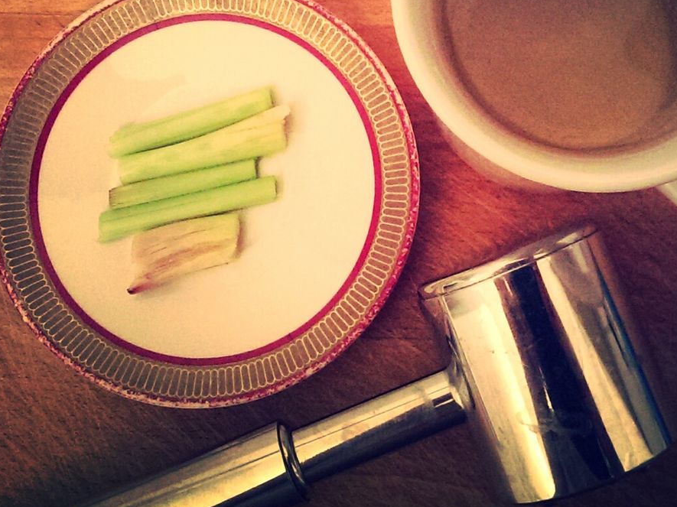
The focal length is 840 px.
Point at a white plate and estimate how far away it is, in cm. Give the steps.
Location: (282, 240)
Endpoints: (47, 343), (364, 43)
Apparent span = √((364 − 47)² + (343 − 43)²) = 436 px
Real span ≈ 12.1 cm
Distance from the camera = focal length × real span ÷ apparent span = 840 × 12.1 ÷ 436 = 23.3 cm
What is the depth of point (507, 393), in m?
0.208
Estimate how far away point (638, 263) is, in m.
0.241
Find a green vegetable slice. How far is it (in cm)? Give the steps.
Location: (188, 123)
Endpoints: (108, 148), (272, 97)
Apparent span = √((272 − 108)² + (148 − 97)²) = 172 px
Real span ≈ 4.8 cm
Distance from the camera = focal length × real span ÷ apparent span = 840 × 4.8 ÷ 172 = 23.4 cm
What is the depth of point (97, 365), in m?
0.226
